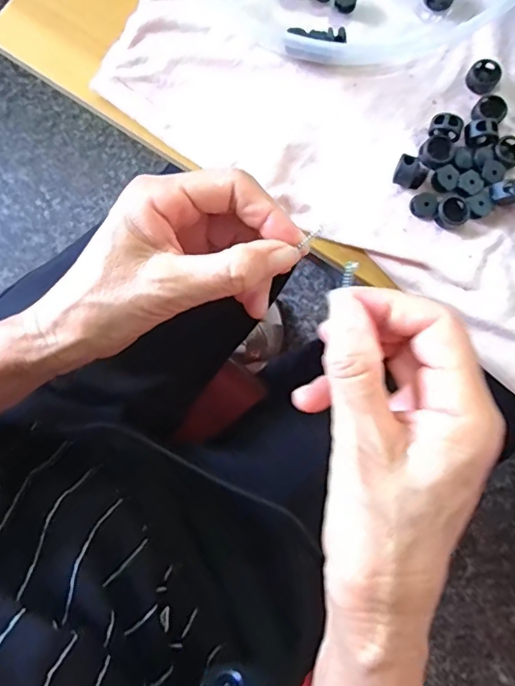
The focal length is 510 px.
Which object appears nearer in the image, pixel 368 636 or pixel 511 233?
pixel 368 636

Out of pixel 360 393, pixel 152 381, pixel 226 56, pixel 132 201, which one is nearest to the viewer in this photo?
pixel 360 393

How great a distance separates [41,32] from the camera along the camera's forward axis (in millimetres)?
279

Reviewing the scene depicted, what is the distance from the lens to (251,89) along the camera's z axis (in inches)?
10.92

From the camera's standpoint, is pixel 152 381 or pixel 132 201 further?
pixel 152 381

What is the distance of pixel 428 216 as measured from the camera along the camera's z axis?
276mm

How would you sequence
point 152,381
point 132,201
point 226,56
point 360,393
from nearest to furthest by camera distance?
point 360,393 < point 132,201 < point 226,56 < point 152,381

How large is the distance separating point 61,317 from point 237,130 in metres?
0.143

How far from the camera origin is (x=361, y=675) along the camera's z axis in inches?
8.21

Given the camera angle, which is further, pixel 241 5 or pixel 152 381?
pixel 152 381

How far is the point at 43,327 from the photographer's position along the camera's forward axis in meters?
0.229

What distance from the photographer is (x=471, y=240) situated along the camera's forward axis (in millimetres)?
282

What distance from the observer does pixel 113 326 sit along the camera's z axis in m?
0.224

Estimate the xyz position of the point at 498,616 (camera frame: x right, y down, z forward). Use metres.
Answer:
(0.346, 0.380, 0.830)

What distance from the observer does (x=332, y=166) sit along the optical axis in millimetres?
279

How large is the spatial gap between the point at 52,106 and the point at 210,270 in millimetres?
754

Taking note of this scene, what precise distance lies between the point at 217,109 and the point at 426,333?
0.171 meters

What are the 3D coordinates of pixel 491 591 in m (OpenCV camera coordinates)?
(0.340, 0.349, 0.836)

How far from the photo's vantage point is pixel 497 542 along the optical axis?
84.5 centimetres

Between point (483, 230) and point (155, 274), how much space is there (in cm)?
18.5

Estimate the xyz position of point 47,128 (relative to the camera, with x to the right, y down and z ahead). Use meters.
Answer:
(-0.348, -0.362, 0.778)

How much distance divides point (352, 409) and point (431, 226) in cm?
13.9
